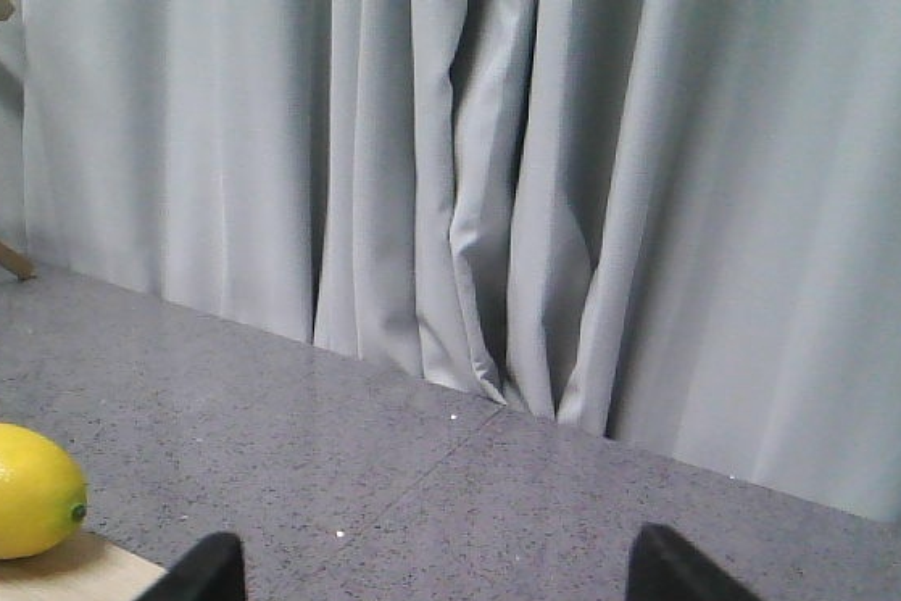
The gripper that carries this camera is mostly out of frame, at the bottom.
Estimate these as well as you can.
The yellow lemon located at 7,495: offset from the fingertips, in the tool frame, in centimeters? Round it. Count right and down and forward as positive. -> -20, 11, 22
